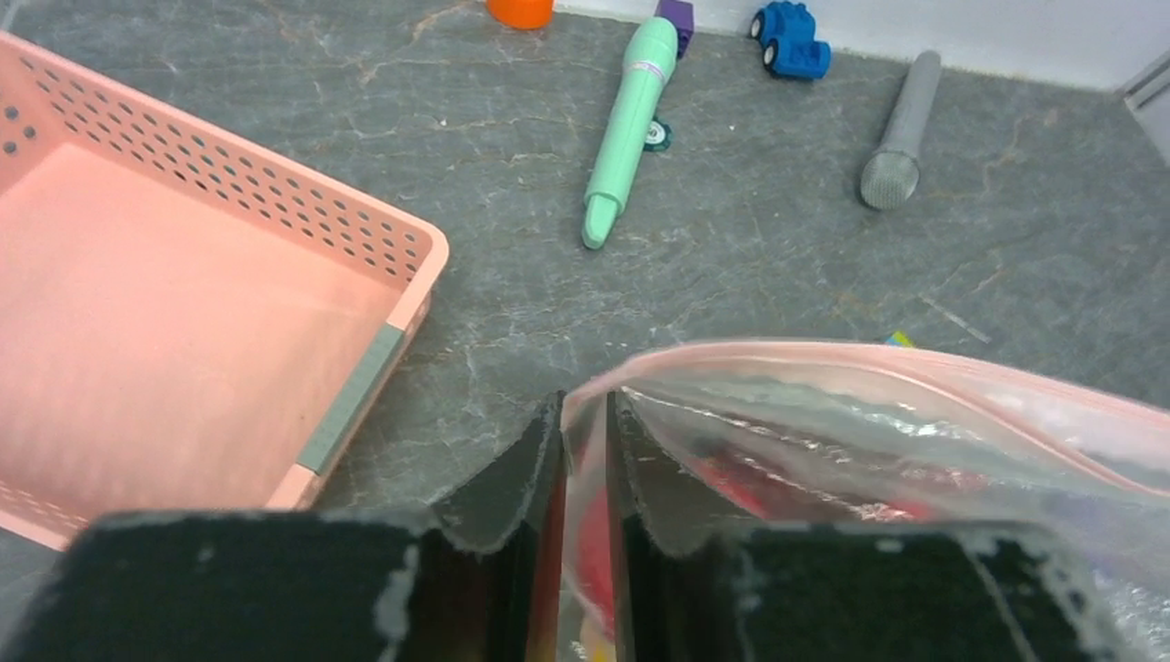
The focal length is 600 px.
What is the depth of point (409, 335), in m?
0.360
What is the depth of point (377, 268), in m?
0.383
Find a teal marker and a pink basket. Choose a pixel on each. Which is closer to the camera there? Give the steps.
Teal marker: pixel (651, 51), depth ≈ 49.8 cm
Pink basket: pixel (217, 282), depth ≈ 37.4 cm
Compare the depths: 37.4 < 49.8
Closer to the camera: pink basket
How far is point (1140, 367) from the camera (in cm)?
52.0
